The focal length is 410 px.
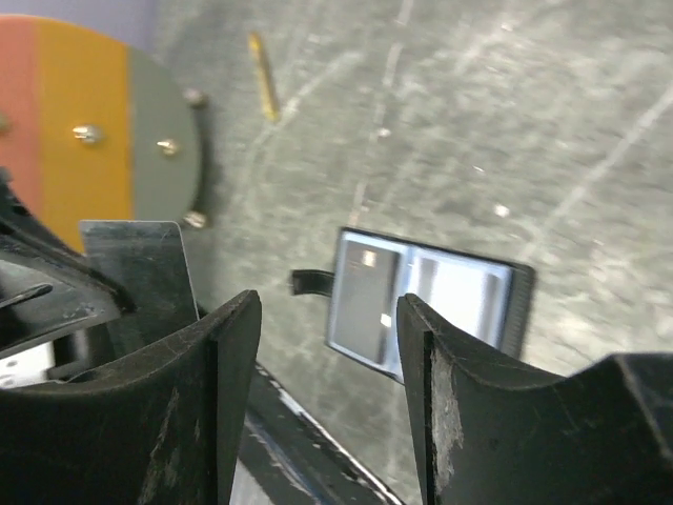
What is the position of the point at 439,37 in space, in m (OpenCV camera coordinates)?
(0.064, -0.144, 0.279)

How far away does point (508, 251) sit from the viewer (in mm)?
247

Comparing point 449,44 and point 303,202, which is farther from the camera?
point 303,202

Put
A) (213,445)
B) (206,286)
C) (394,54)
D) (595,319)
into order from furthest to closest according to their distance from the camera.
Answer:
(206,286) > (394,54) > (595,319) > (213,445)

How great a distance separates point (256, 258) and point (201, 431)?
354mm

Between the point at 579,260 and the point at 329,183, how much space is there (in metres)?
0.20

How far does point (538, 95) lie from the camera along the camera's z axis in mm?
233

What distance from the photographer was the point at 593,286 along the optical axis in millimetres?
215

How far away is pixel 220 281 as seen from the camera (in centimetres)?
49.1

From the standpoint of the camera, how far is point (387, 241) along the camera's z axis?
0.30 meters

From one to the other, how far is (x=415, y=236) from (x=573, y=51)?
14.2cm

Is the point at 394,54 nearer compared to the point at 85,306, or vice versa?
the point at 85,306

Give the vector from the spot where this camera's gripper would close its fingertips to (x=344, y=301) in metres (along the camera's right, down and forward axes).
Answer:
(0.003, 0.025, 0.182)

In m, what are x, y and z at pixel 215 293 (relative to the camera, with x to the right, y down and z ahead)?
(-0.157, 0.053, 0.502)

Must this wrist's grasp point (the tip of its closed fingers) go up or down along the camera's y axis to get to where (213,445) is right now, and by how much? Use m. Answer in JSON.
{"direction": "down", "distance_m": 0.030}

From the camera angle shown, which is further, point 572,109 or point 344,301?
point 344,301

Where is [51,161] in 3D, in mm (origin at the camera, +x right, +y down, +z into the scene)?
(-275, -82, 383)

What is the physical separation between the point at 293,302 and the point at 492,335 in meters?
0.20

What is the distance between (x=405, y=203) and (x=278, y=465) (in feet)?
0.95

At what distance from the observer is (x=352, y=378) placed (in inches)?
13.34

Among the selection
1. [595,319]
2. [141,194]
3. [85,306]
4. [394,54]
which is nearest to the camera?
[85,306]

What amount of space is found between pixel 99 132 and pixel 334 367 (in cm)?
32.5

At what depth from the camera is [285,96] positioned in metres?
0.40

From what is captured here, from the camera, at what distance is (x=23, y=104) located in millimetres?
372

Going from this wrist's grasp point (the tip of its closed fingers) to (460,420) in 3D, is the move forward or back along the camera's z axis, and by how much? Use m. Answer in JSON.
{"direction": "back", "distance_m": 0.078}

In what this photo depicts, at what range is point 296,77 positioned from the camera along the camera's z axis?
1.275ft

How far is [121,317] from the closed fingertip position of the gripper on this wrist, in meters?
0.11
